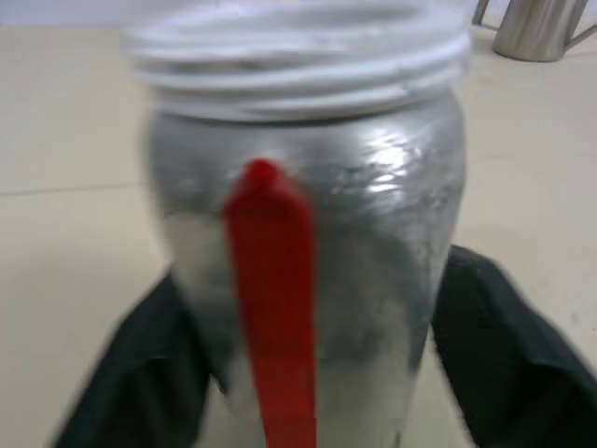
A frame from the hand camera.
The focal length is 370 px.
Has the surface at <271, 200> got more than 100 mm of space between it and the camera? (yes/no)
No.
Is the surface at <139, 309> nearer than 30 mm to the camera or not? (yes/no)
No.
Tell me how far it is between the surface at <139, 309> and the surface at <271, 200>. Report lengths in millimeters.
Approx. 33 mm.
What's the distance from my viewpoint to the surface at <221, 387>, in millimeters?
Approx. 72 mm.
Relative to the surface at <176, 318>, how far back does the surface at <553, 20> sit, in millimeters?
Approx. 323 mm.
Depth of the surface at <214, 375> from the viewer, in millimeters?
Approx. 71 mm.
